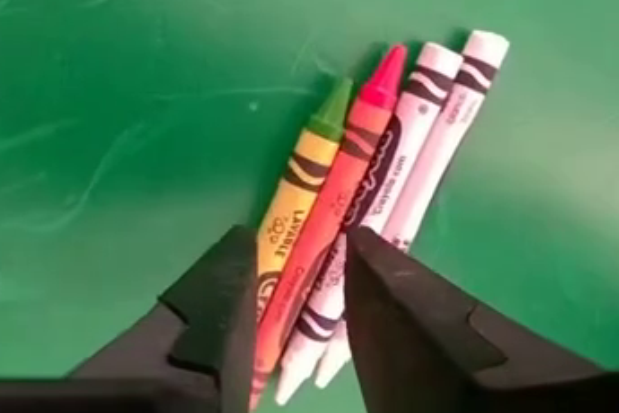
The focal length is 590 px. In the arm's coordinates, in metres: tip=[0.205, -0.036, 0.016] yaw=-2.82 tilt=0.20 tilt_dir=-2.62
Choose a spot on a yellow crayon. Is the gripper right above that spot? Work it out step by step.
Yellow crayon: pixel (309, 162)
Spot straight below the gripper: (286, 215)
Error right in the picture: about 0.006 m
Error up in the picture: about 0.011 m
Picture right, in the arm's axes = (cos(yaw), sin(yaw)) = (cos(-2.82), sin(-2.82)) = (-0.949, -0.316)
Picture up, in the arm's axes = (-sin(yaw), cos(yaw)) = (0.316, -0.949)
Move = error right * picture right + error up * picture up = 0.006 * (-0.949, -0.316) + 0.011 * (0.316, -0.949) = (-0.002, -0.012) m
Goal = tip + move = (0.205, -0.036) + (-0.002, -0.012) = (0.203, -0.048) m
Distance to move = sqrt((-0.002)^2 + (-0.012)^2) = 0.012 m
Lined up (within 0.02 m)? 0.012 < 0.02, so yes
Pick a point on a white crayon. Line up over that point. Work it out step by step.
White crayon: pixel (485, 49)
Spot straight below the gripper: (286, 215)
Error right in the picture: about 0.047 m
Error up in the picture: about 0.034 m
Picture right, in the arm's axes = (cos(yaw), sin(yaw)) = (cos(-2.82), sin(-2.82)) = (-0.949, -0.316)
Picture up, in the arm's axes = (-sin(yaw), cos(yaw)) = (0.316, -0.949)
Move = error right * picture right + error up * picture up = 0.047 * (-0.949, -0.316) + 0.034 * (0.316, -0.949) = (-0.034, -0.047) m
Goal = tip + move = (0.205, -0.036) + (-0.034, -0.047) = (0.171, -0.083) m
Distance to move = sqrt((-0.034)^2 + (-0.047)^2) = 0.058 m
Lined up before moving (within 0.02 m)? 0.058 >= 0.02, so no
